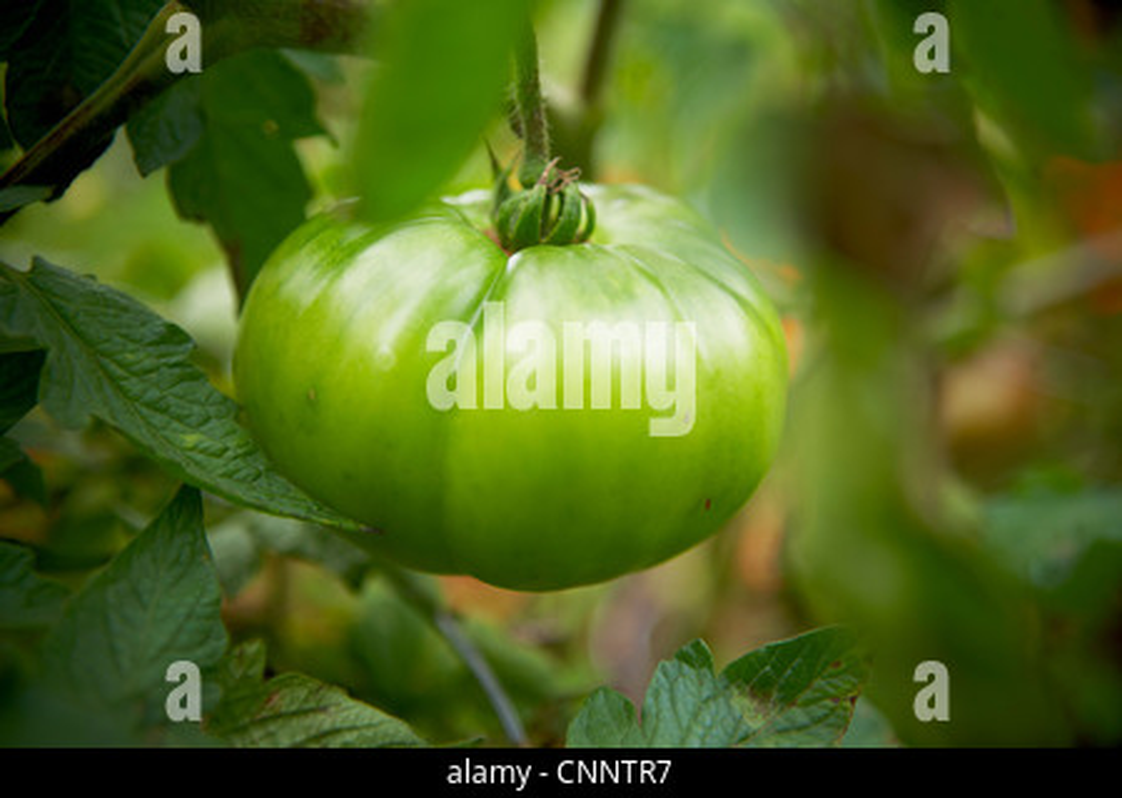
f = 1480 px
The tomato stem seen at x=529, y=108 — how wide is it in reality?
about 0.5 cm
Can you estimate how wide the green tomato seen at x=519, y=387 actually is?
about 9.2 cm
Say the depth of the green tomato seen at x=519, y=387.
about 23.7 cm
